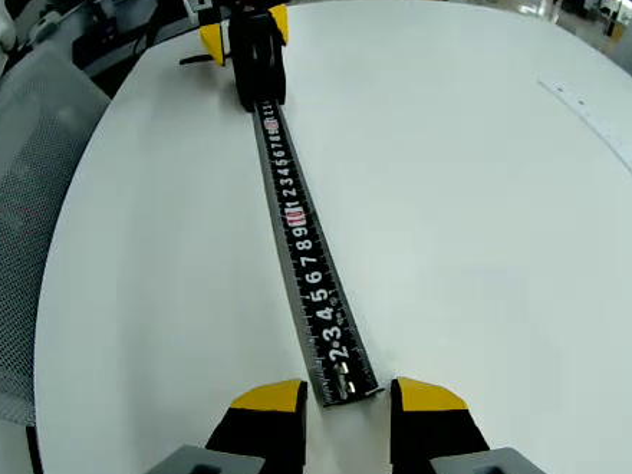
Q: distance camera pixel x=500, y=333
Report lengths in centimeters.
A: approx. 12.5 cm
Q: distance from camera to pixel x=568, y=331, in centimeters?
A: approx. 11.7 cm
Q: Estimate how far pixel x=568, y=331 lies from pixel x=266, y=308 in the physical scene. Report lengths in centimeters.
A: approx. 16.3 cm
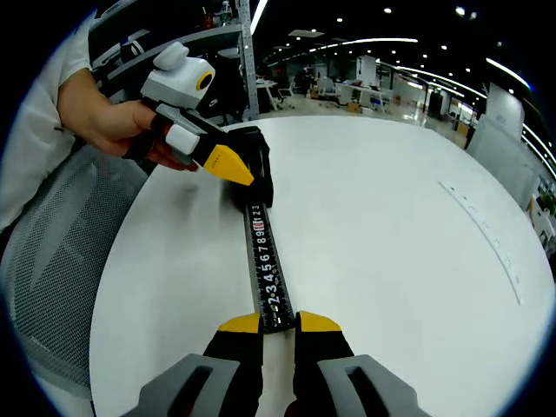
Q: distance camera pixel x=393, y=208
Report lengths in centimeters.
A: approx. 20.2 cm
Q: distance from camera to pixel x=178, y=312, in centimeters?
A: approx. 12.8 cm
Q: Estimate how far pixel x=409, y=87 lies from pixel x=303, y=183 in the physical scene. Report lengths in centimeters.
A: approx. 625.4 cm
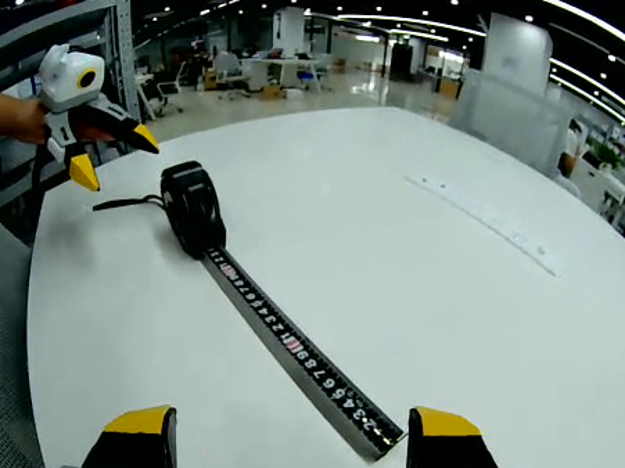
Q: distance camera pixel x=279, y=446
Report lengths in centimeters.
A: approx. 14.6 cm
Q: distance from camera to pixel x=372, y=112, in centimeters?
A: approx. 82.1 cm
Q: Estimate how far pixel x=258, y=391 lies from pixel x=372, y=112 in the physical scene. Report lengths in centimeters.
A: approx. 82.9 cm
